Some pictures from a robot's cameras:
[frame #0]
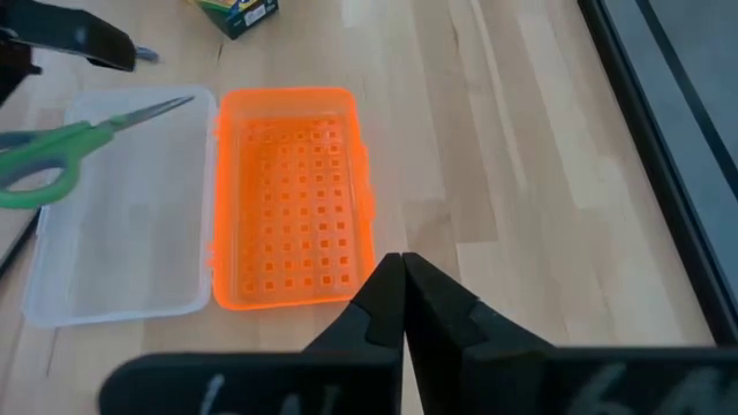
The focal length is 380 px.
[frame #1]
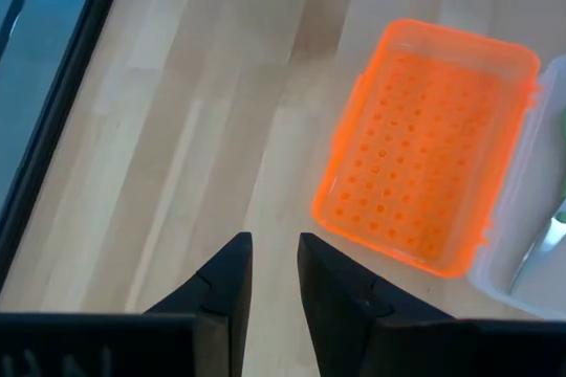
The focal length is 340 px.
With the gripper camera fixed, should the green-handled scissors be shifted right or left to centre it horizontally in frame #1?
Left
